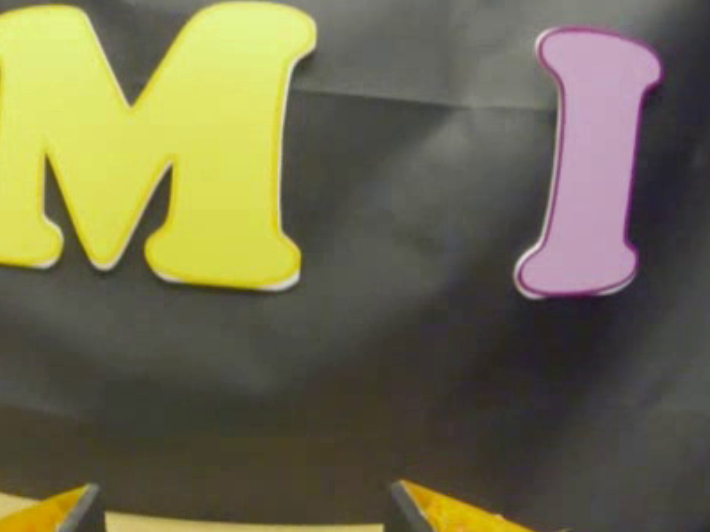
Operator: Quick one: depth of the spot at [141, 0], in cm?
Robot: 48.2 cm
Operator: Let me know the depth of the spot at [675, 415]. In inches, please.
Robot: 24.3 in
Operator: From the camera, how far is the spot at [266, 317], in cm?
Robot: 52.6 cm
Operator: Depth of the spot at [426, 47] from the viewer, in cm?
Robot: 52.2 cm
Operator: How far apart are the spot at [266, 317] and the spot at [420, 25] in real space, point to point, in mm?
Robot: 360 mm
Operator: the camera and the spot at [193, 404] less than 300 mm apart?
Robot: No
